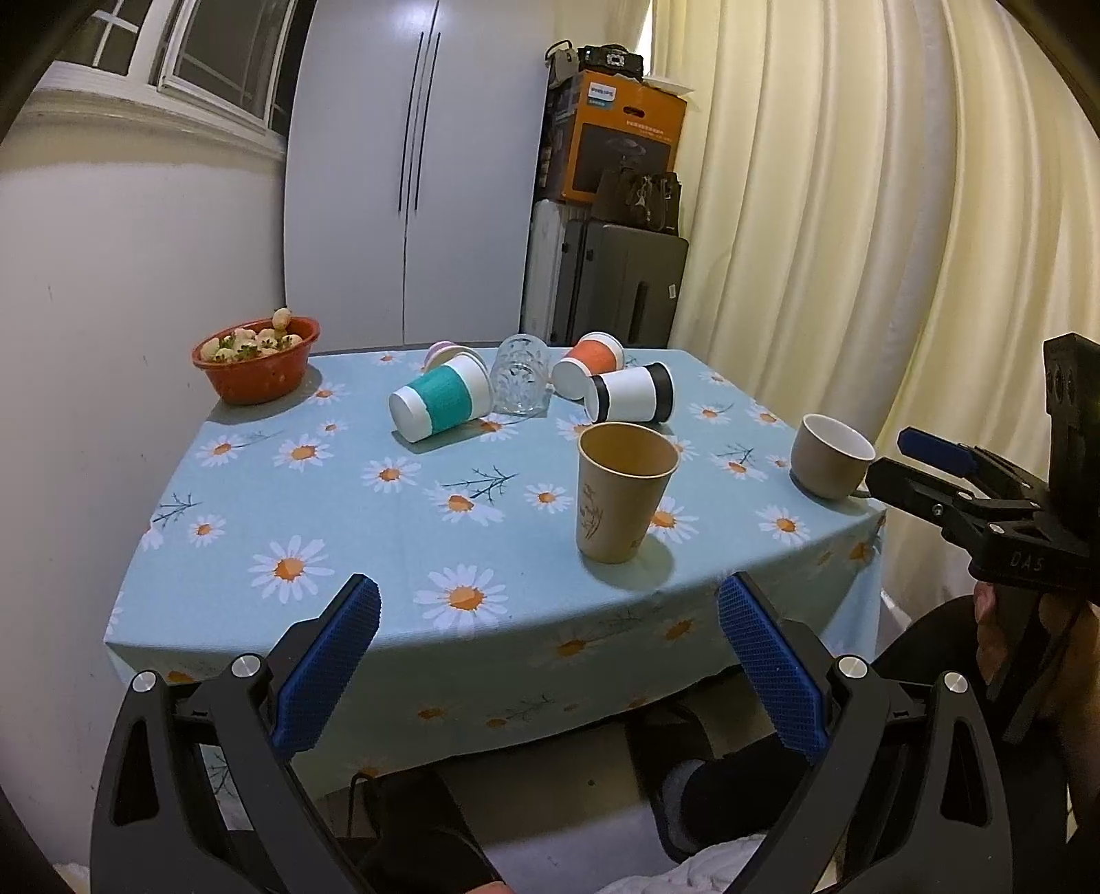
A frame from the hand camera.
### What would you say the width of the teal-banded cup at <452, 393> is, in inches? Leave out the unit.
2.4

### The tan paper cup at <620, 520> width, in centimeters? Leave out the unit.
5.7

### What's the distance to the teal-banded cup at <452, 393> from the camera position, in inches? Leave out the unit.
15.9

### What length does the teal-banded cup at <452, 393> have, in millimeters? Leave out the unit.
105

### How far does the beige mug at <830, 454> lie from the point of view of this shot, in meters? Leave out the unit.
0.379

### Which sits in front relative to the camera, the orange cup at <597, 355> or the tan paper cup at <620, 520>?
tan paper cup

